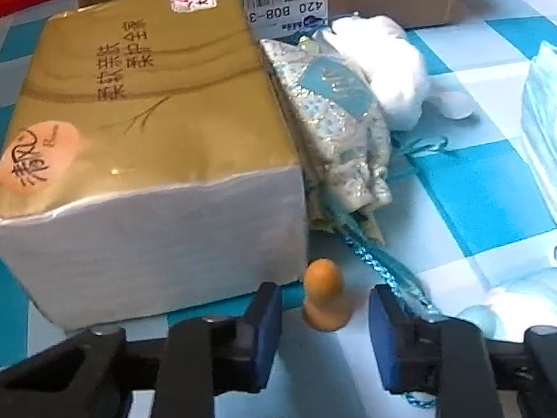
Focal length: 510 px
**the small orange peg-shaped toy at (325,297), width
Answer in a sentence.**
I'd put it at 1.4 centimeters.

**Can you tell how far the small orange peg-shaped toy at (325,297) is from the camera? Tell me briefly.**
Depth: 15.4 centimeters.

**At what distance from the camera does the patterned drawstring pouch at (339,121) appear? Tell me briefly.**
About 18.0 centimeters.

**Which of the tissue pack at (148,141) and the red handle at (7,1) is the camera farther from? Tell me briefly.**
Probably the red handle.

